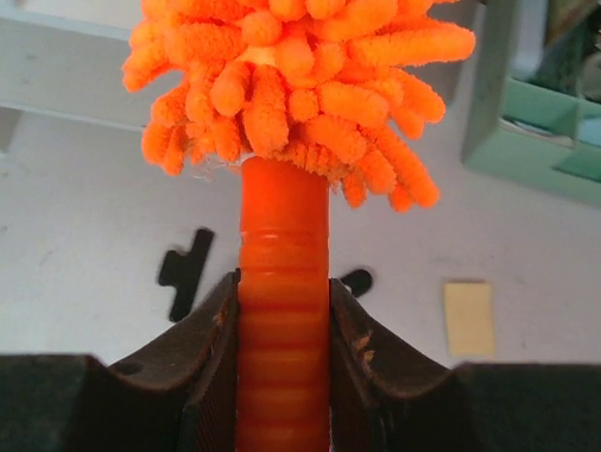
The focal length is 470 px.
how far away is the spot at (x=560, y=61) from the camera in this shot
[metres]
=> 0.52 m
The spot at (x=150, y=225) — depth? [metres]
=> 0.50 m
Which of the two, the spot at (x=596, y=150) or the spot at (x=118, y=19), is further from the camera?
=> the spot at (x=596, y=150)
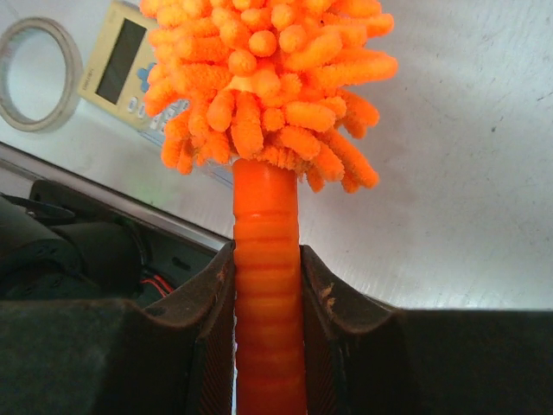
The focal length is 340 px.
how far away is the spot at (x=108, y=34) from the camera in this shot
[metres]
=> 0.26 m
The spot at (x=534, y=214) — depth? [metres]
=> 0.20 m
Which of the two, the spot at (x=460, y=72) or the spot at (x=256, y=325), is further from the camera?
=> the spot at (x=460, y=72)
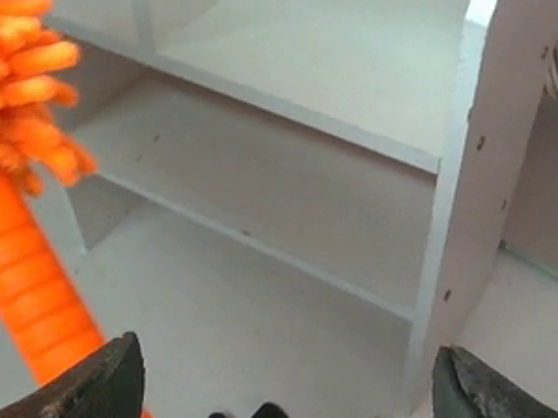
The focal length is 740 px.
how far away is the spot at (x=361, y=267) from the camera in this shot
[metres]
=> 0.48 m
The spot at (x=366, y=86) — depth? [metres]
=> 0.41 m
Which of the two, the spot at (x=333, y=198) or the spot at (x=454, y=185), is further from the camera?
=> the spot at (x=333, y=198)
